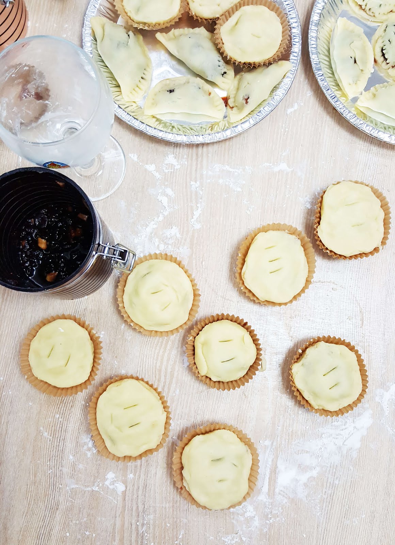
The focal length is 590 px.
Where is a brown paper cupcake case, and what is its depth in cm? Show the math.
Location: (207, 430)
Endpoints: (173, 466), (257, 456)
Span in the image = √((257 - 173)² + (466 - 456)²) = 85 px
True span ≈ 7.7 cm
Distance = focal length · true span / span in the image = 590 · 7.7 / 85 = 53.4 cm
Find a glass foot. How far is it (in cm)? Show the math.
Location: (101, 172)
Endpoints: (83, 189), (123, 151)
Span in the image = √((123 - 83)² + (189 - 151)²) = 55 px
True span ≈ 5.2 cm
Distance = focal length · true span / span in the image = 590 · 5.2 / 55 = 55.8 cm
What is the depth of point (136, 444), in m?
0.525
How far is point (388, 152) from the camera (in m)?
0.563
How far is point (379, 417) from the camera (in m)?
0.544
